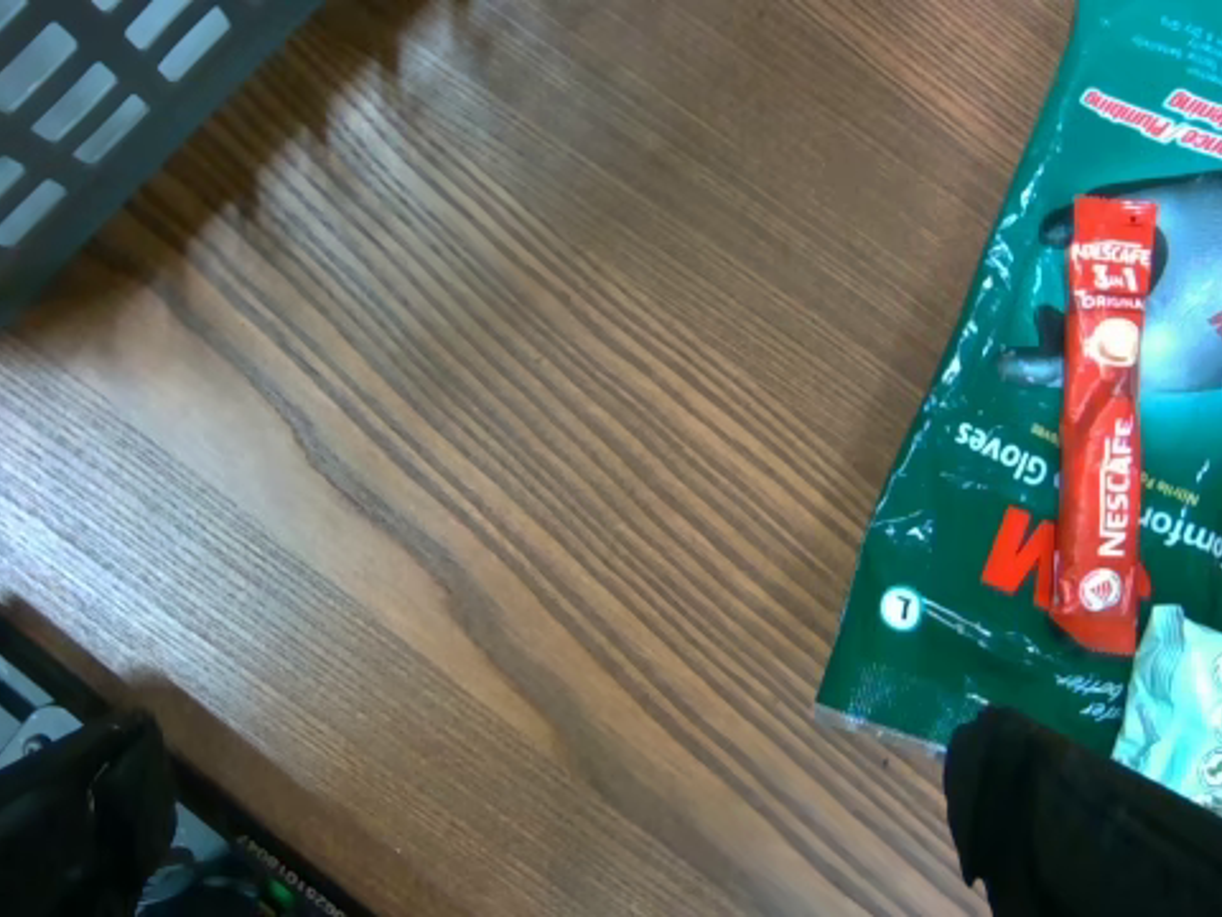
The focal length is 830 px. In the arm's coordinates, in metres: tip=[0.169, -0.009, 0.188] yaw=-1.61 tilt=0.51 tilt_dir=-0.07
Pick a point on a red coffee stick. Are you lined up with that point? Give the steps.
Red coffee stick: at (1111, 255)
Spot straight below the gripper: (561, 583)
Offset right in the picture: about 0.188 m
Offset up in the picture: about 0.115 m
Picture right, in the arm's axes = (cos(yaw), sin(yaw)) = (cos(-1.61), sin(-1.61)) = (-0.039, -0.999)
Picture up, in the arm's axes = (-sin(yaw), cos(yaw)) = (0.999, -0.039)
Move = offset right * picture right + offset up * picture up = 0.188 * (-0.039, -0.999) + 0.115 * (0.999, -0.039) = (0.108, -0.192) m
New position = tip + move = (0.169, -0.009) + (0.108, -0.192) = (0.277, -0.201) m
Distance to move = sqrt(0.108^2 + (-0.192)^2) = 0.220 m
Lined up (within 0.02 m)? 0.220 >= 0.02, so no
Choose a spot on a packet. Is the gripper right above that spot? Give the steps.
Packet: at (1213, 115)
Spot straight below the gripper: (561, 583)
Offset right in the picture: about 0.226 m
Offset up in the picture: about 0.166 m
Picture right, in the arm's axes = (cos(yaw), sin(yaw)) = (cos(-1.61), sin(-1.61)) = (-0.039, -0.999)
Picture up, in the arm's axes = (-sin(yaw), cos(yaw)) = (0.999, -0.039)
Move = offset right * picture right + offset up * picture up = 0.226 * (-0.039, -0.999) + 0.166 * (0.999, -0.039) = (0.157, -0.232) m
New position = tip + move = (0.169, -0.009) + (0.157, -0.232) = (0.326, -0.241) m
Distance to move = sqrt(0.157^2 + (-0.232)^2) = 0.280 m
Lined up (within 0.02 m)? 0.280 >= 0.02, so no
